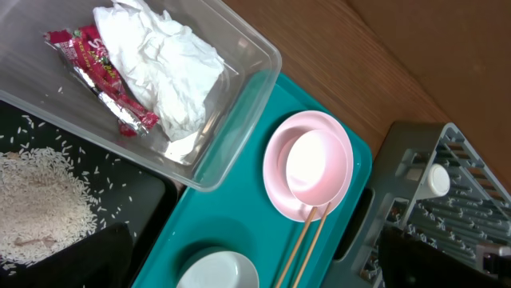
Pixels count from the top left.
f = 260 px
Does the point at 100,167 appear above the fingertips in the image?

yes

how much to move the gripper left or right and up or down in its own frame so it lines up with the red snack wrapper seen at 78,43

left 188 mm, up 49 mm

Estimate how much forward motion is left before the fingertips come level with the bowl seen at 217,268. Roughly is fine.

194 mm

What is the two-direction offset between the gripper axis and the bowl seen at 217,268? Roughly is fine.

left 58 mm, down 263 mm

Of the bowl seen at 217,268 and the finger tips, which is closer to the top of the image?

the finger tips

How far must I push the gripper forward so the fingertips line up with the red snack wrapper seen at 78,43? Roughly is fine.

219 mm

